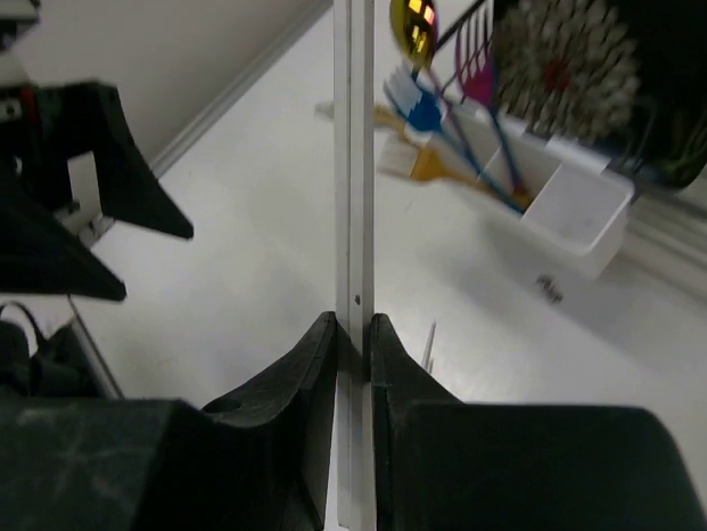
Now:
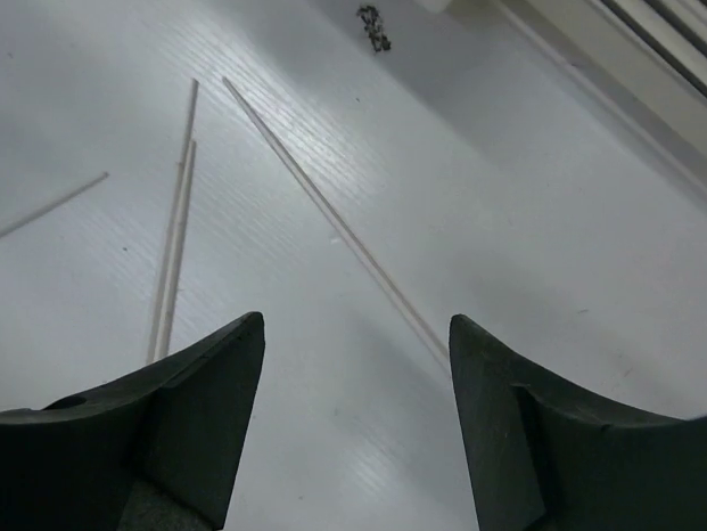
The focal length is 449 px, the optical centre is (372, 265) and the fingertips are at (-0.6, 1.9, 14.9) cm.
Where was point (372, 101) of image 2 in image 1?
[552, 333]
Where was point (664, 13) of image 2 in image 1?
out of view
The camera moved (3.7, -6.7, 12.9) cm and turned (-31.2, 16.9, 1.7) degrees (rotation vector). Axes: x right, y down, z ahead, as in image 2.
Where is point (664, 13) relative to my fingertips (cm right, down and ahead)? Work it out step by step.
In image 1: out of view, so can't triangulate
Depth ≈ 19.9 cm
Right of the camera ≈ 13.2 cm
Down from the camera ≈ -11.4 cm
From the fingertips = (right, down, depth) − fingertips = (13.2, -11.4, 19.9) − (-0.6, 1.9, 14.9) = (13.8, -13.3, 5.0) cm
Between the fingers? no
